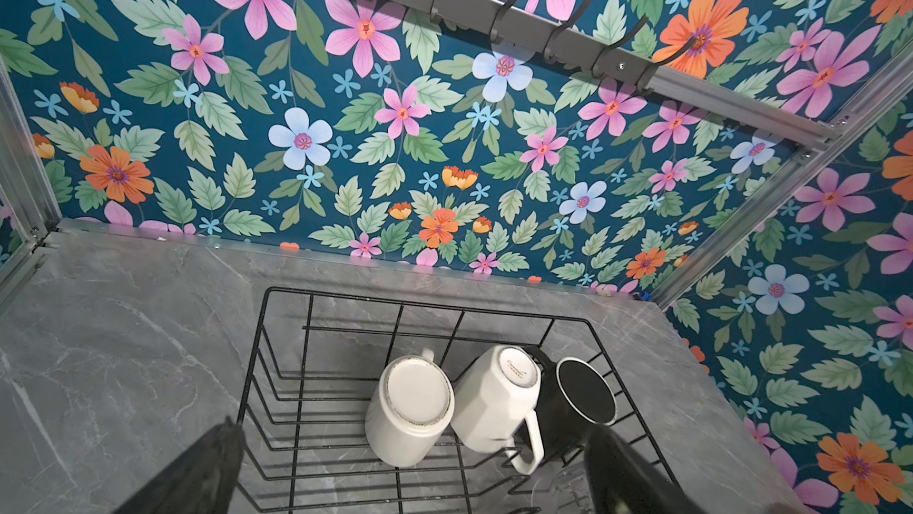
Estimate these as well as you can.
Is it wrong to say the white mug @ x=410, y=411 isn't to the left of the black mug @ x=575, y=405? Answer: yes
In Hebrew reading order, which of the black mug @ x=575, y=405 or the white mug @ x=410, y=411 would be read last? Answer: the white mug
